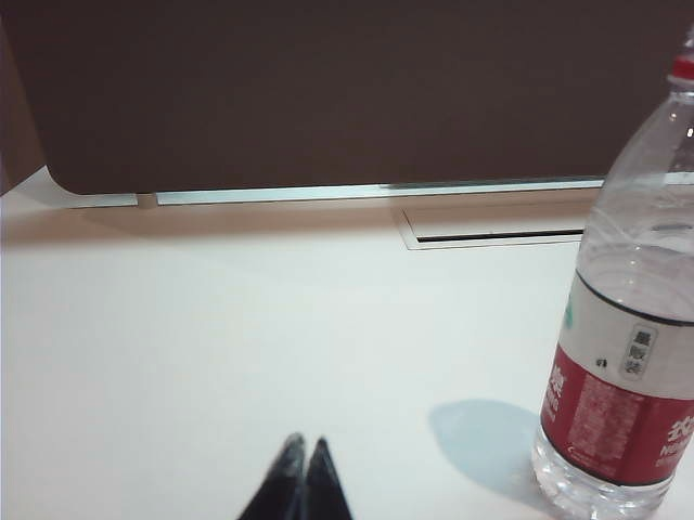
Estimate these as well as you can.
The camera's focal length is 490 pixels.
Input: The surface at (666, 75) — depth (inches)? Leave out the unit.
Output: 22.9
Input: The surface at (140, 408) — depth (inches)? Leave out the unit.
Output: 12.4
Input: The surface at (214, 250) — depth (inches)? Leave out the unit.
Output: 20.1
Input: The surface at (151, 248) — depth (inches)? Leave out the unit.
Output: 20.3
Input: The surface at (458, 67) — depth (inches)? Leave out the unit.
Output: 21.8
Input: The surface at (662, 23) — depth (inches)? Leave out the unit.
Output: 21.6
